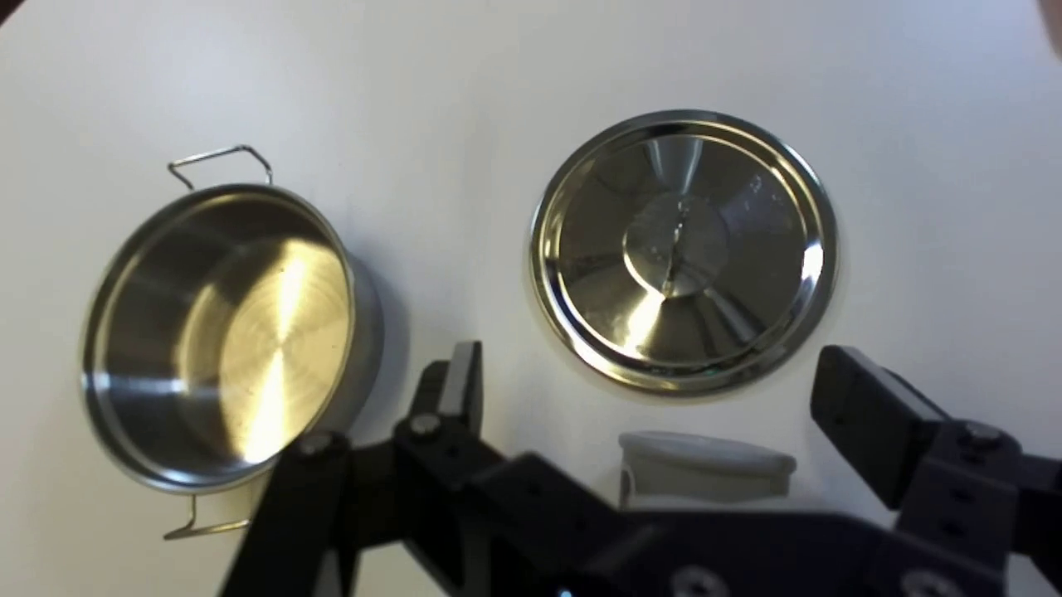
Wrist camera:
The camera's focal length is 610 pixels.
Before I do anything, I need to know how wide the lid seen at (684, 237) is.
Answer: around 0.100 m
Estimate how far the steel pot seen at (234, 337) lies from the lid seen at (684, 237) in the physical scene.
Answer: around 0.169 m
